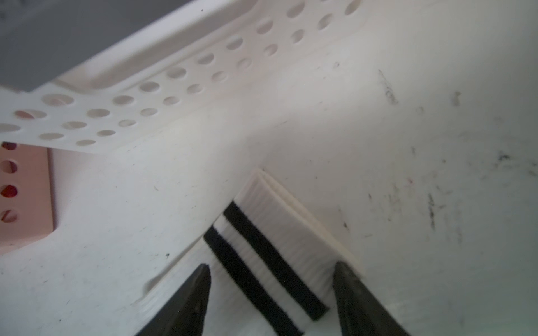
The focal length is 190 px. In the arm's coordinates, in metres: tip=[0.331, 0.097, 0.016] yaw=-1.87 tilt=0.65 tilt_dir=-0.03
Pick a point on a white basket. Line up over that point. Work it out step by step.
White basket: at (152, 78)
Spot straight below the gripper: (274, 267)
Gap right in the image ≈ -0.047 m
Gap up in the image ≈ 0.083 m
Image right, in the arm's axes = (cos(yaw), sin(yaw)) = (cos(-1.87), sin(-1.87)) = (-0.295, -0.956)
Image up, in the arm's axes = (-sin(yaw), cos(yaw)) = (0.956, -0.295)
Move = gap right × image right + gap up × image up = -0.047 × (-0.295, -0.956) + 0.083 × (0.956, -0.295) = (0.093, 0.020) m
New position = tip + move = (0.331, 0.097) + (0.093, 0.020) = (0.424, 0.117) m
Distance to move = √(0.093² + 0.020²) = 0.095 m
Lined up before moving (within 0.02 m)? 0.095 ≥ 0.02, so no
